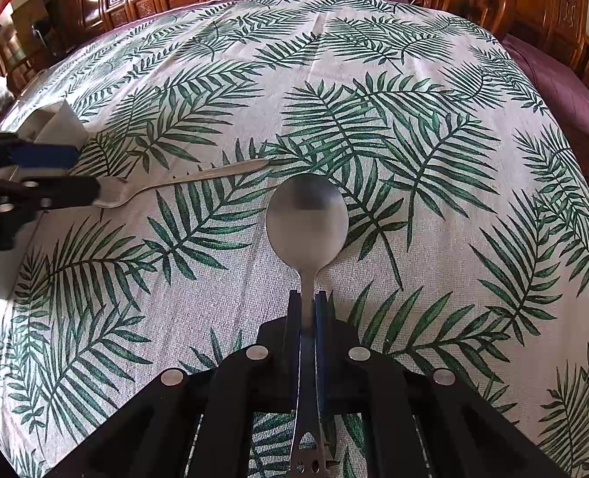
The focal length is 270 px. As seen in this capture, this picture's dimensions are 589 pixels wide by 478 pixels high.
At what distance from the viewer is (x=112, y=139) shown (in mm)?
208

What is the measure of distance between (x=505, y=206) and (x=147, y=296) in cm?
23.6

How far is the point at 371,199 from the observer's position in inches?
6.08

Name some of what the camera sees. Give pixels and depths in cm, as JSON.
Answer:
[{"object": "steel spoon", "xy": [307, 218], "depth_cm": 13.9}, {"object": "round bench", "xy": [397, 81], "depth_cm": 21.0}]

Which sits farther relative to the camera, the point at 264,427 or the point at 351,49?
the point at 351,49

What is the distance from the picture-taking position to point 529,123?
0.183 metres

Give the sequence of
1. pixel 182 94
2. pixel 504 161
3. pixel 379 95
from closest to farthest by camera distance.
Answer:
pixel 504 161, pixel 379 95, pixel 182 94

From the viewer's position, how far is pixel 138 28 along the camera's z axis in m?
0.409

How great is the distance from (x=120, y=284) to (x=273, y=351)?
0.384 ft

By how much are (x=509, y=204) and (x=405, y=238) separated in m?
0.092

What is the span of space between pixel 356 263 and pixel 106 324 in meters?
0.153

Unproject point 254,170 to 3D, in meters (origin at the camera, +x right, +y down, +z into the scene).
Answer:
(-0.026, -0.044, 0.171)

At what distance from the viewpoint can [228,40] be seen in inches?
10.97

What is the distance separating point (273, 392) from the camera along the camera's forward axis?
68 millimetres

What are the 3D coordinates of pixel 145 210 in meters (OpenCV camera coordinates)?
(-0.101, -0.019, 0.165)

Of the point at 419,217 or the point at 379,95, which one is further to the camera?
the point at 379,95

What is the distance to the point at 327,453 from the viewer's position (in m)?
0.097

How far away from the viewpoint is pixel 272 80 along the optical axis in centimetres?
21.9
